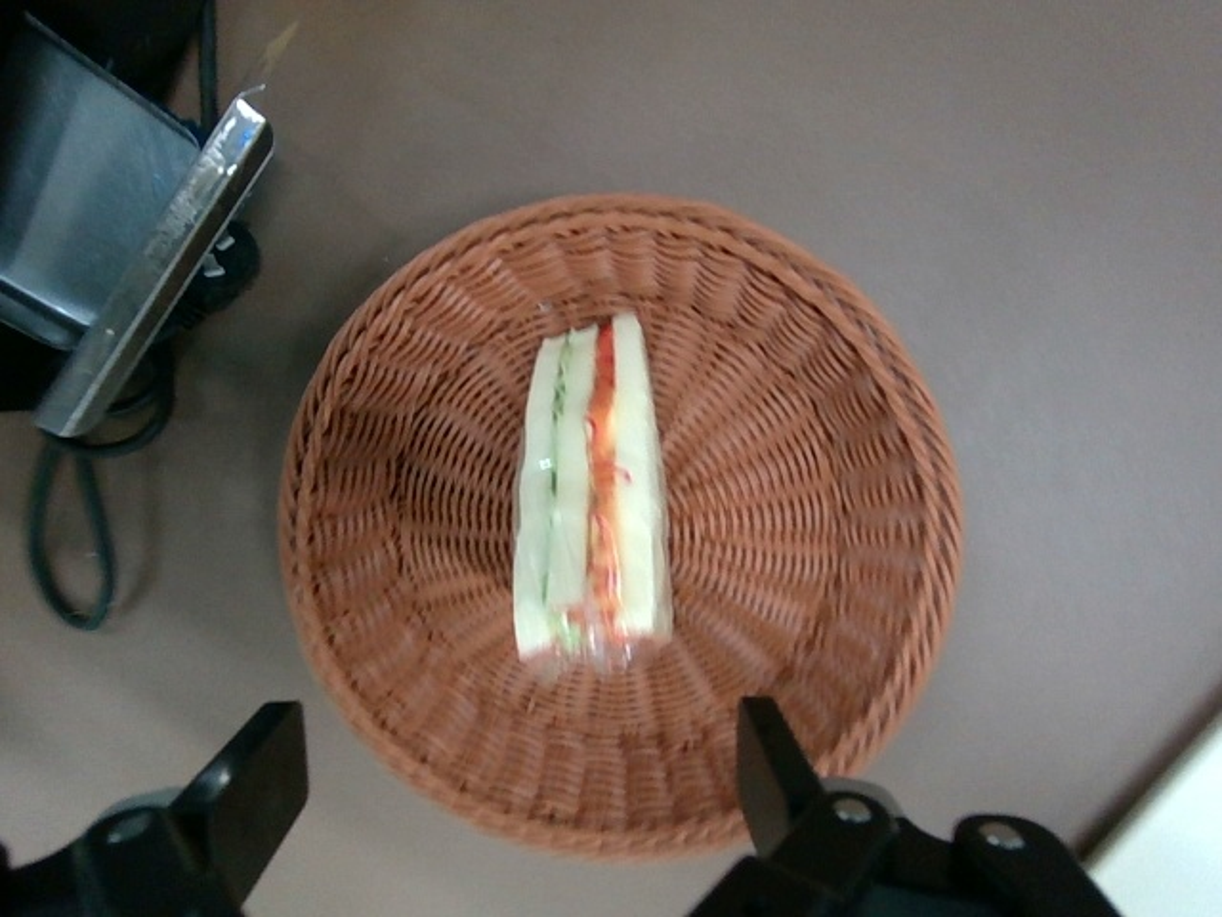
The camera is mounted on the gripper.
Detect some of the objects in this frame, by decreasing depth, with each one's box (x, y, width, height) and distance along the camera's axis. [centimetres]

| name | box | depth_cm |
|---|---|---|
| brown wicker basket | [281, 195, 679, 663] | 35.3 |
| wrapped sandwich | [514, 313, 158, 359] | 26.0 |

